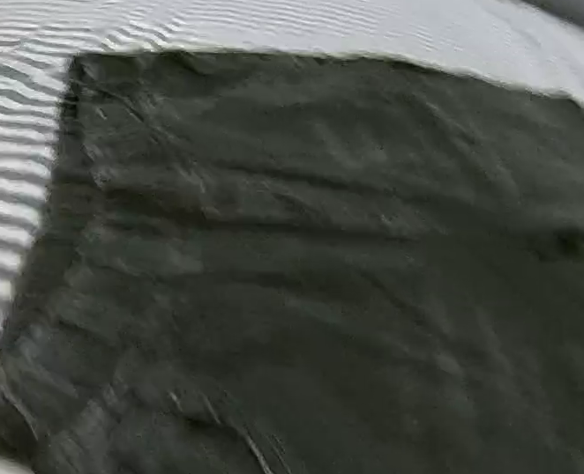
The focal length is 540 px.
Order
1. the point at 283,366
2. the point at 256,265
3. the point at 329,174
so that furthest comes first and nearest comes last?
1. the point at 329,174
2. the point at 256,265
3. the point at 283,366

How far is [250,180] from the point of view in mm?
320

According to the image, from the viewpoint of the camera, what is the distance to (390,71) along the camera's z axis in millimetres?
455

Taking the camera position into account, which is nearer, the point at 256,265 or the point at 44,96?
the point at 256,265

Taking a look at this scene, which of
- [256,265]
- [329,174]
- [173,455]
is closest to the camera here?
[173,455]

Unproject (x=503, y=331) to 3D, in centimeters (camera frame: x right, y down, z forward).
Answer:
(11.8, 4.6, 28.2)

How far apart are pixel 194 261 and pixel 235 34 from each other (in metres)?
0.311

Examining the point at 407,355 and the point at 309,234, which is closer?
the point at 407,355

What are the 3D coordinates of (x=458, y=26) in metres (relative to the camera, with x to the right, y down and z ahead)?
(0.218, -0.288, 0.656)

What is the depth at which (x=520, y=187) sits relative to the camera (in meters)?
0.388

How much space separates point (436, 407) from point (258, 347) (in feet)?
0.290

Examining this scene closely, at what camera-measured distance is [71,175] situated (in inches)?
11.96

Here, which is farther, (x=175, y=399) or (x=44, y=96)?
(x=44, y=96)

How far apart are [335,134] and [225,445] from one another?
240 mm

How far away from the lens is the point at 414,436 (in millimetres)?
226

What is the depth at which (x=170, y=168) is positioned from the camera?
0.313 meters

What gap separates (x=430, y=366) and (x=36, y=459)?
0.611 ft

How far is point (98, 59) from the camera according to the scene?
35.5 centimetres

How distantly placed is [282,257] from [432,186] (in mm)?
132

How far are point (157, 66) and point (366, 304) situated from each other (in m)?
0.242

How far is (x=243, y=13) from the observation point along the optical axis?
1.780 ft

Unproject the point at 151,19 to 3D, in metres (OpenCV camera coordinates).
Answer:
(-0.130, -0.227, 0.505)

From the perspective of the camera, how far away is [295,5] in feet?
1.925
